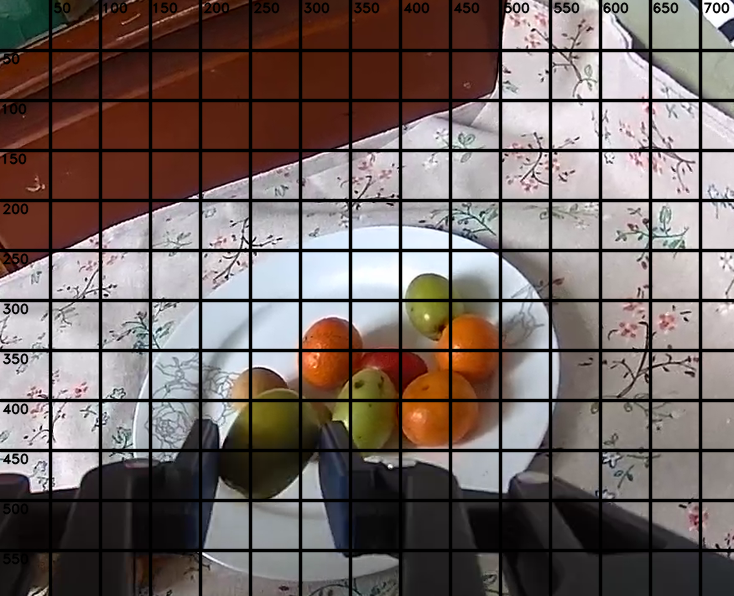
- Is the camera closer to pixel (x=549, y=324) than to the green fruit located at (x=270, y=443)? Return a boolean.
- False
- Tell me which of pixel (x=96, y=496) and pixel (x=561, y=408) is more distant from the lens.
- Pixel (x=561, y=408)
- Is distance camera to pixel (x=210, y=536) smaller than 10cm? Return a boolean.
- False
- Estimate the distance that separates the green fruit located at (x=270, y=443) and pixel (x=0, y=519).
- About 7.3cm
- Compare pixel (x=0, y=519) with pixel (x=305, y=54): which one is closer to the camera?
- Pixel (x=0, y=519)
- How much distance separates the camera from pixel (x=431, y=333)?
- About 29.3cm
